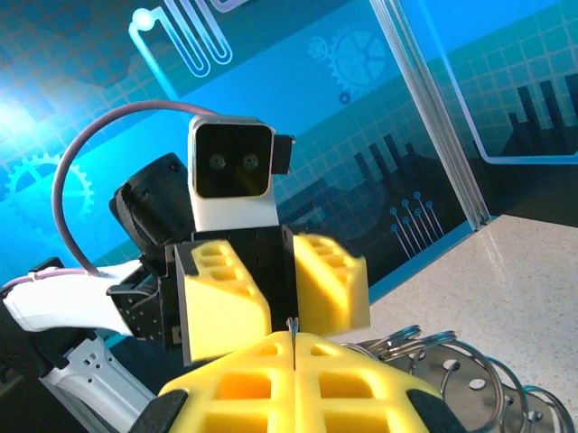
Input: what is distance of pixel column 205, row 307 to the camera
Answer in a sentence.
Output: That's 13 cm.
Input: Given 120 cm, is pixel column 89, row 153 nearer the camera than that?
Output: Yes.
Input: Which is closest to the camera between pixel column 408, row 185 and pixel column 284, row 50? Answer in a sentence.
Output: It's pixel column 284, row 50.
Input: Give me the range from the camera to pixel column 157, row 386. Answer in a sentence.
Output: That's 81 cm.
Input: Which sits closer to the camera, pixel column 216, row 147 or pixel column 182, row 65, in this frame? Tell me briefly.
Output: Should be pixel column 216, row 147.
